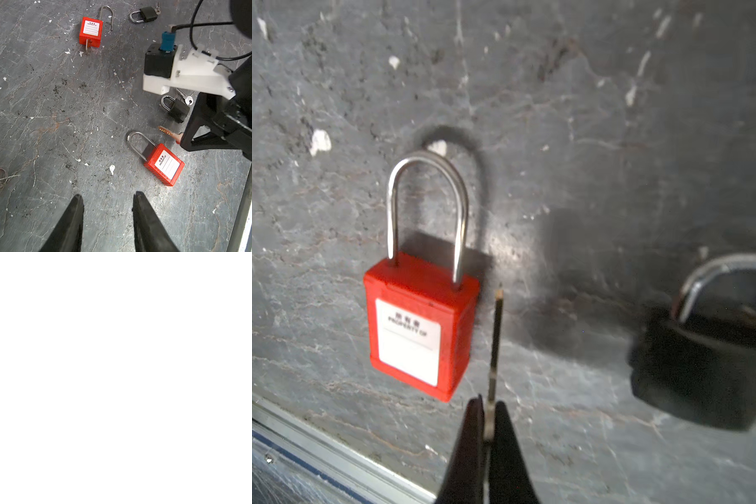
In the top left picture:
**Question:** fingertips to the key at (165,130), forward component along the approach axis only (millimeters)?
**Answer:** ~169 millimeters

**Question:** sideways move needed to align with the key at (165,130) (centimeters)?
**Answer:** Right 9.9 centimeters

